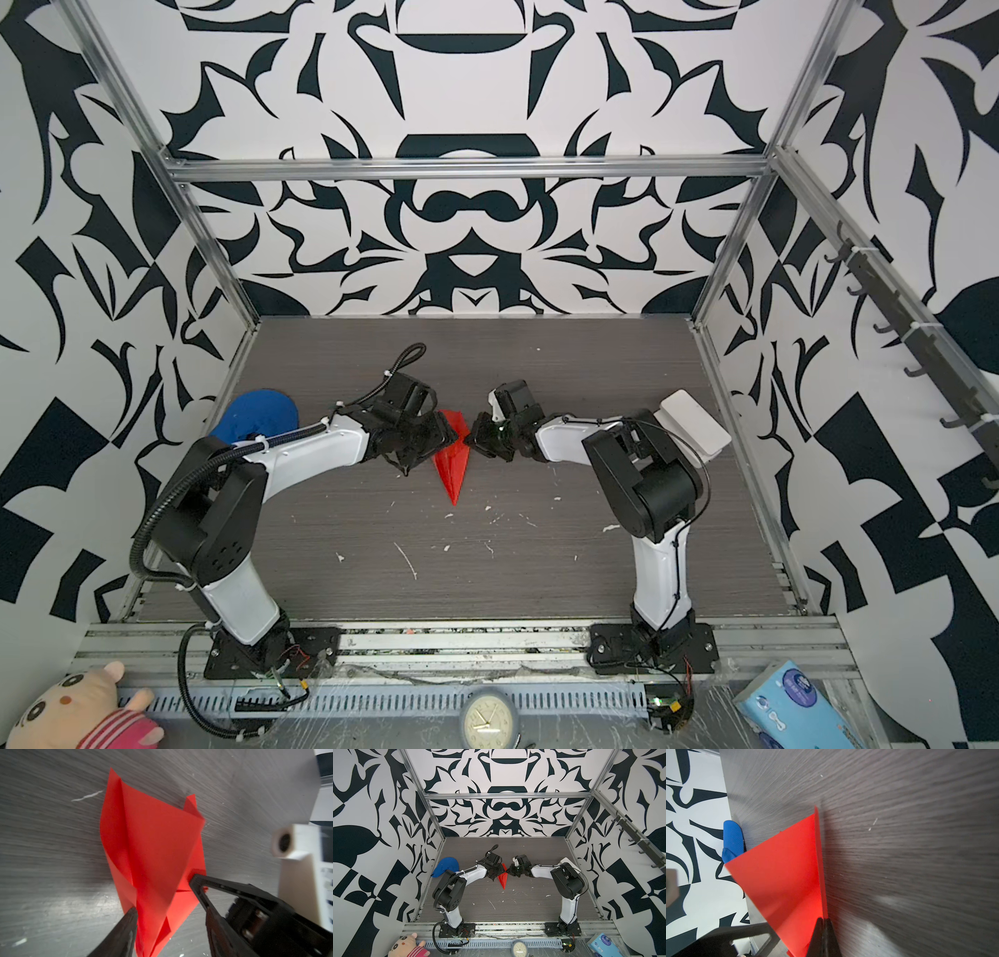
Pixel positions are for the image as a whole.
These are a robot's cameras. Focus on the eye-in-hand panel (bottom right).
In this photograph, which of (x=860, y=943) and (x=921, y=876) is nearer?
(x=921, y=876)

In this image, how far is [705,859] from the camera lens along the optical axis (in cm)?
46.0

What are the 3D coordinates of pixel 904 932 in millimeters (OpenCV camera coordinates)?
(45, 47, 76)

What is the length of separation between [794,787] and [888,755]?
102 mm

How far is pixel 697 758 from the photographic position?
429mm

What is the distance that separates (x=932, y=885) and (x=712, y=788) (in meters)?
0.70

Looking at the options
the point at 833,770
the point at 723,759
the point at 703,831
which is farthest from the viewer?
the point at 703,831

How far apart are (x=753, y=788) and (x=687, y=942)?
0.64m

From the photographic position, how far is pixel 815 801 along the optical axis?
0.12 m

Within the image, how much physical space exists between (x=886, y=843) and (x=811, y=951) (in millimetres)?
71

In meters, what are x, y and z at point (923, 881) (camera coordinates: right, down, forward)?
(0.048, 0.015, 0.067)

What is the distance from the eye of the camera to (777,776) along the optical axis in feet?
0.53

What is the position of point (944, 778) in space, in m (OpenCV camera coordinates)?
(0.049, -0.031, 0.057)

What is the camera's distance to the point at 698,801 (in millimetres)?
439

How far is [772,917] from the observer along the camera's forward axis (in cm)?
9.6

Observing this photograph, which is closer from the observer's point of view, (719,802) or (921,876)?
(921,876)

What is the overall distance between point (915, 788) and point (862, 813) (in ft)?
0.10

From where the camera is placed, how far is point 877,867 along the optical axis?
0.08 metres

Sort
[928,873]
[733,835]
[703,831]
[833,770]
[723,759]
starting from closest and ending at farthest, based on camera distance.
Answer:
[928,873] < [833,770] < [733,835] < [723,759] < [703,831]

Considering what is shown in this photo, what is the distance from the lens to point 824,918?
0.304 feet

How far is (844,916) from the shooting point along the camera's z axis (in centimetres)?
10.9

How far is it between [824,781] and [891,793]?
58mm

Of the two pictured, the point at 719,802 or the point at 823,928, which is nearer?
the point at 823,928
